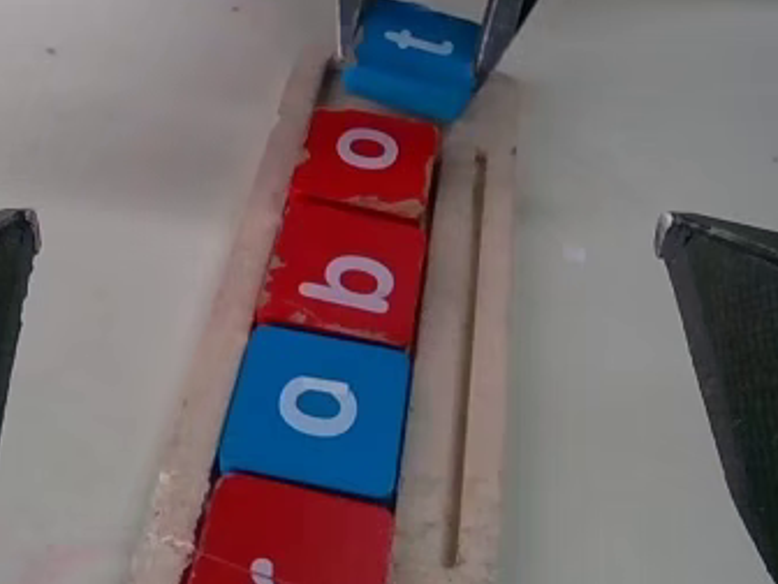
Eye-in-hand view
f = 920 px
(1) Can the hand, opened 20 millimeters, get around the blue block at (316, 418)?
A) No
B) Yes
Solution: A
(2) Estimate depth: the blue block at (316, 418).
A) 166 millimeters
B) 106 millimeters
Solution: A
